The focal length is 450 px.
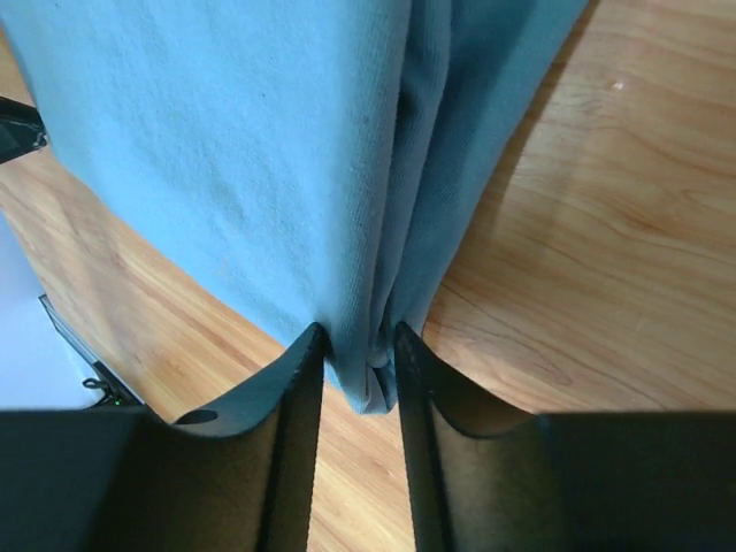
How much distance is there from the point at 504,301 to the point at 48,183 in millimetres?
435

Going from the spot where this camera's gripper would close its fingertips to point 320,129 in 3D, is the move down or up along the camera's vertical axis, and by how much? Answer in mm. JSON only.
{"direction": "up", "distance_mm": 56}

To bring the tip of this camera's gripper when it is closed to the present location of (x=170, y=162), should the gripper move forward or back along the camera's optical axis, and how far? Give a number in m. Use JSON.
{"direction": "forward", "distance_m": 0.027}

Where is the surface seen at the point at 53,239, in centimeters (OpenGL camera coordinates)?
(-35.4, 3.9, -50.4)

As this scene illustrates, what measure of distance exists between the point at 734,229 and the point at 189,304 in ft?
0.962

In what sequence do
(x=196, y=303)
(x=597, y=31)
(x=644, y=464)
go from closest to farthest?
(x=644, y=464) → (x=597, y=31) → (x=196, y=303)

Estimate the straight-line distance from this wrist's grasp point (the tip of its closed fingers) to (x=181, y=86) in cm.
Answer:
10.4

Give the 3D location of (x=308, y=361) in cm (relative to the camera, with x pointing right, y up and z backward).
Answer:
(-1.3, -2.1, -10.9)

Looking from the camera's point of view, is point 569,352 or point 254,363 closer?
point 569,352

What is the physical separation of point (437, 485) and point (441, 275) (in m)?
0.078

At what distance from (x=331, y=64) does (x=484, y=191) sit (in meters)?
0.050

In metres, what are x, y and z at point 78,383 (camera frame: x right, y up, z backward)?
(-0.580, -0.223, -0.898)

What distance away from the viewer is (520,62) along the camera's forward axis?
0.296 feet

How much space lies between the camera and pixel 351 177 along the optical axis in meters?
0.108

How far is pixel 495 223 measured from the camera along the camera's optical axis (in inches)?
4.75

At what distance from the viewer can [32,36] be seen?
0.203 m

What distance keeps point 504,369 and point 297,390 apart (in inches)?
3.11

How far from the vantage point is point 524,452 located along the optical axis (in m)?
0.039

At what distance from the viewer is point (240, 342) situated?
27.6cm

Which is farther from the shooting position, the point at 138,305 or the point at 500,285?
the point at 138,305

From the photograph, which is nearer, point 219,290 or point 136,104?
point 136,104

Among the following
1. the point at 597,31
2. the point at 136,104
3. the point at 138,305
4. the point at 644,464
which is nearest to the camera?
the point at 644,464

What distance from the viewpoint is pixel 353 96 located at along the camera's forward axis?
97 mm

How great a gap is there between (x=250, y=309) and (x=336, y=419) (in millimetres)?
86

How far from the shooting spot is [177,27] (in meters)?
0.136

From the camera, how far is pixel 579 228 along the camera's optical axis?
0.106 metres

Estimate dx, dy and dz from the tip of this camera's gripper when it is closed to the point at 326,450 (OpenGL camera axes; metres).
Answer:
(-0.021, -0.086, -0.118)
